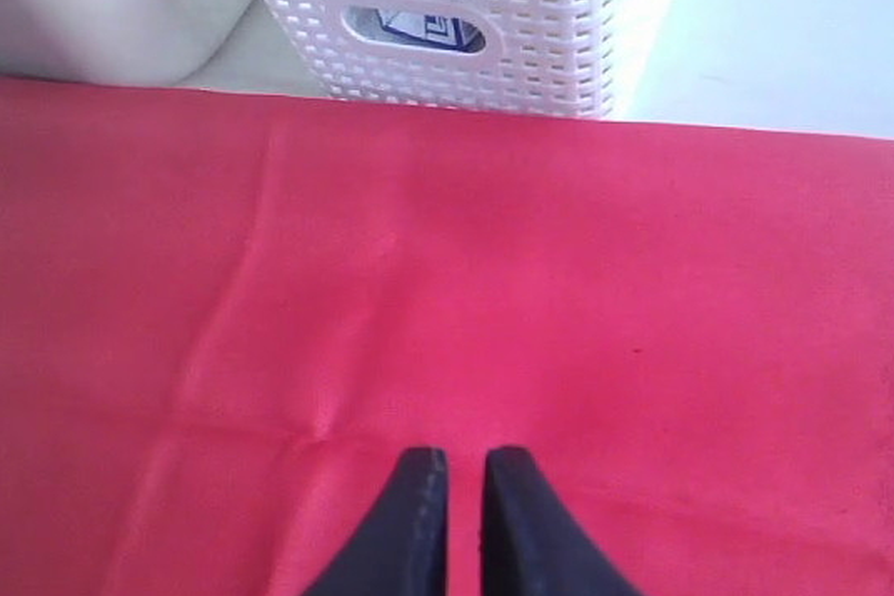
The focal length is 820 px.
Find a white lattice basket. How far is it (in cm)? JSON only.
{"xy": [569, 39], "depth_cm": 25.8}
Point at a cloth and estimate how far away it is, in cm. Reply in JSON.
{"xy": [209, 303], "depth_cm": 30.7}
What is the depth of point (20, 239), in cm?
34.1
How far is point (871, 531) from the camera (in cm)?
22.5
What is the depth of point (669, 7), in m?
0.34
